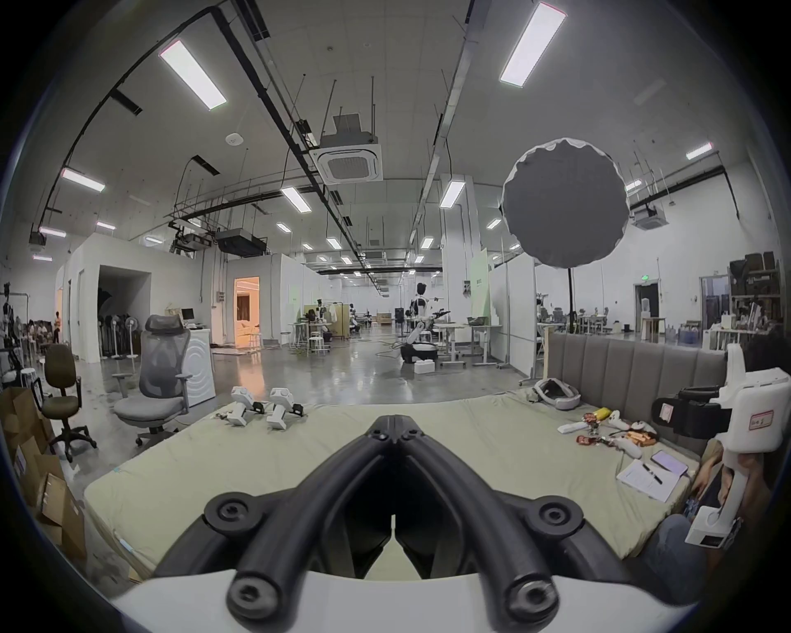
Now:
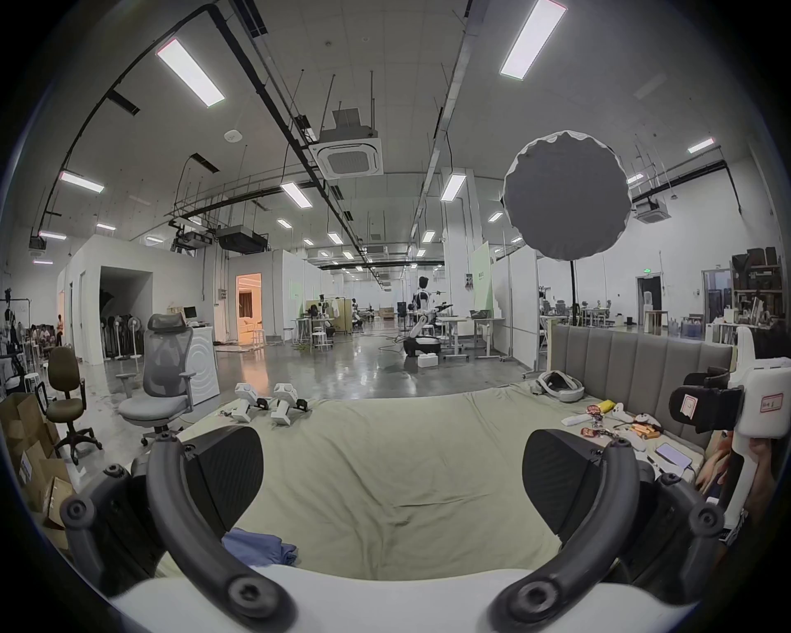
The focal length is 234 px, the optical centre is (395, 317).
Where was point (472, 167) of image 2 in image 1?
[471, 173]
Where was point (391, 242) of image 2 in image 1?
[389, 248]
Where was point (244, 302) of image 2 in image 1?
[242, 305]
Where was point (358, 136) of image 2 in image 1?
[359, 141]
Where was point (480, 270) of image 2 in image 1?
[478, 277]
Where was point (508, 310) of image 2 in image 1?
[506, 317]
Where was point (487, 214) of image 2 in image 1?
[486, 221]
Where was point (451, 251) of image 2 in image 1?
[449, 258]
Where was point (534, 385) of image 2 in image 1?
[530, 392]
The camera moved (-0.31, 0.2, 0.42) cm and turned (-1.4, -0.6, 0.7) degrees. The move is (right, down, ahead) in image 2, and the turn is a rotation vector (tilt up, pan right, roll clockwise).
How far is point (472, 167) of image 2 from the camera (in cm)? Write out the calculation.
Same point in image 1: (471, 173)
Lens distortion: too large to triangulate
Depth by eye ≈ 557.0 cm
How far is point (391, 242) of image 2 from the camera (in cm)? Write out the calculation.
Same point in image 1: (389, 248)
Lens distortion: small
With the camera's turn undone = (389, 248) rotated by (1.4, 0.6, -0.7) degrees = (391, 242)
Disparity in x = 391 - 391 = 0 px, too small to triangulate
Depth by eye ≈ 800.0 cm
